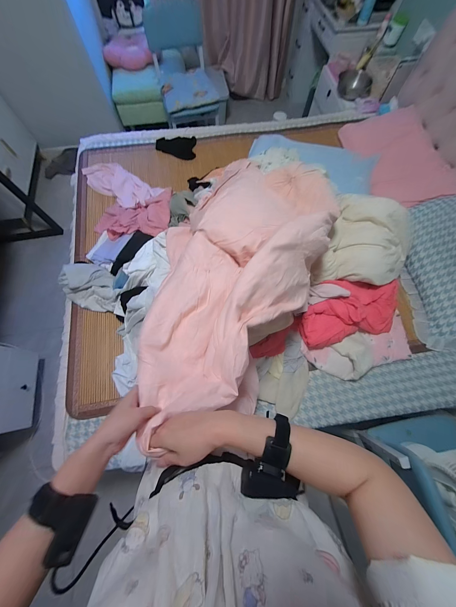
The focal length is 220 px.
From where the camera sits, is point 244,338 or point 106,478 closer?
point 244,338

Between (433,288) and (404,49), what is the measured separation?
178.4 cm

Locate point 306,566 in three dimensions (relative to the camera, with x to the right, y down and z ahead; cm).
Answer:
(7.0, 23.5, 20.0)

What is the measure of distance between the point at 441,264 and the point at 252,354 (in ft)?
3.224

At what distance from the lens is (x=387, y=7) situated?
5.134ft

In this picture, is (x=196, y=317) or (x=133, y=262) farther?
(x=133, y=262)

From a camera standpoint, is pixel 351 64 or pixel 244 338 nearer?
pixel 244 338

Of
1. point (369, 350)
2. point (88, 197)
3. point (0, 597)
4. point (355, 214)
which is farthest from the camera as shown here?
point (88, 197)

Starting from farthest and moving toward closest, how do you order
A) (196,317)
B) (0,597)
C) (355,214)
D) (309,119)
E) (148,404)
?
(309,119) → (355,214) → (196,317) → (148,404) → (0,597)

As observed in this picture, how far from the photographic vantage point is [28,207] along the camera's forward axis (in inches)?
63.96

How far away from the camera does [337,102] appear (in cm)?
159.1

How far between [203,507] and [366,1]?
272.9 cm

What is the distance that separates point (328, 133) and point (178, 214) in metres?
1.205

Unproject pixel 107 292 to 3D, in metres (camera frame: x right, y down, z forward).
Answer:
(-0.547, -0.050, 1.019)

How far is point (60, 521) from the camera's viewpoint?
0.978ft

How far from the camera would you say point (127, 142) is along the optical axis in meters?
1.393

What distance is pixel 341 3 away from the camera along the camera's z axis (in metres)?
1.534

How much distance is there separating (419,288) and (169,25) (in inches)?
100.21

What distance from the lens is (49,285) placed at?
1.775 meters

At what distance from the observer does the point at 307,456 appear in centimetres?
29.8

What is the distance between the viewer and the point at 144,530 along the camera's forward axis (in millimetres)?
300

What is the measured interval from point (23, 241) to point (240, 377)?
6.793ft

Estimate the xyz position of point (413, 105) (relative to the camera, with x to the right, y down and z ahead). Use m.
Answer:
(1.156, -1.233, 1.398)
